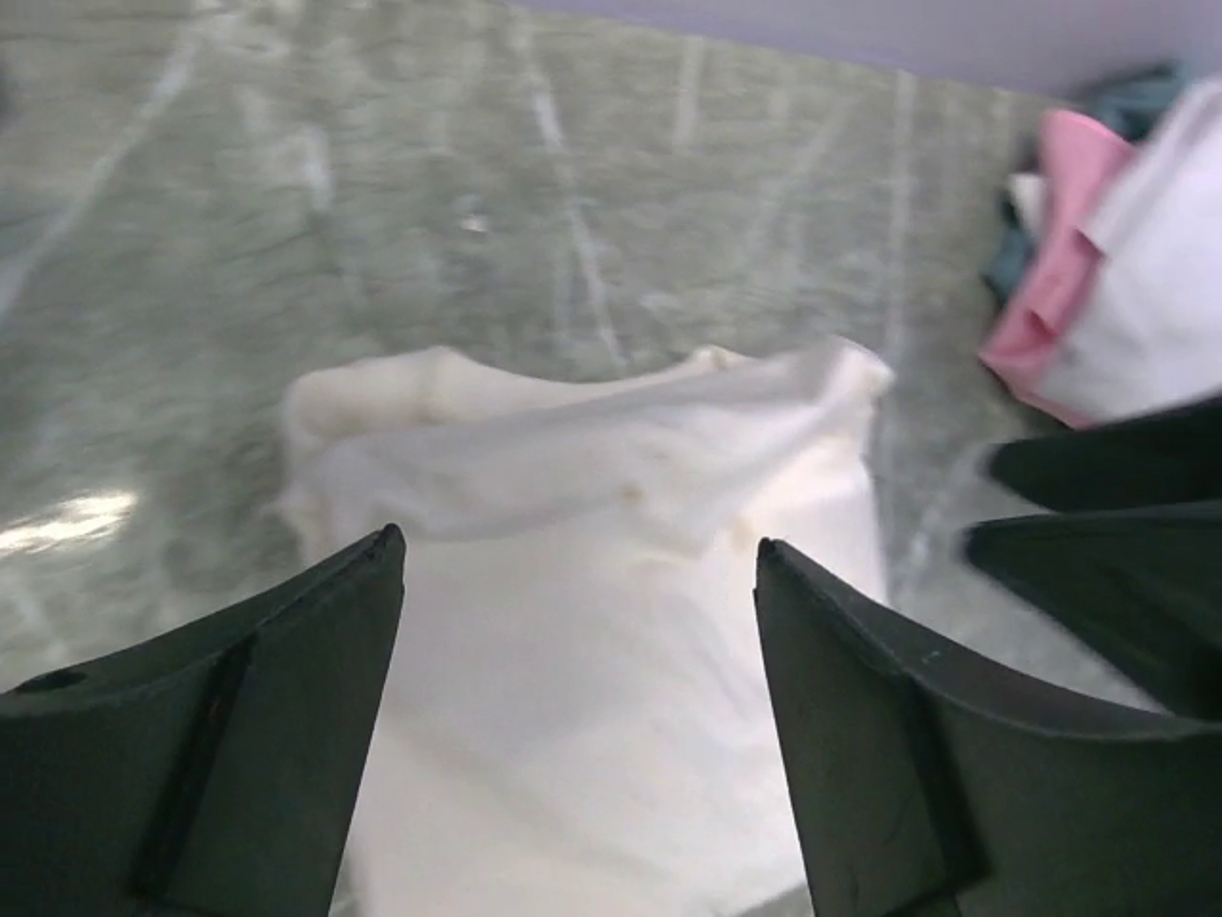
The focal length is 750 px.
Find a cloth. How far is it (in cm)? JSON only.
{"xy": [1083, 153], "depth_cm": 42.4}
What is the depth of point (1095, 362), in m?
0.393
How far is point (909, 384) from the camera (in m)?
0.416
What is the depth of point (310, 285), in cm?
26.8
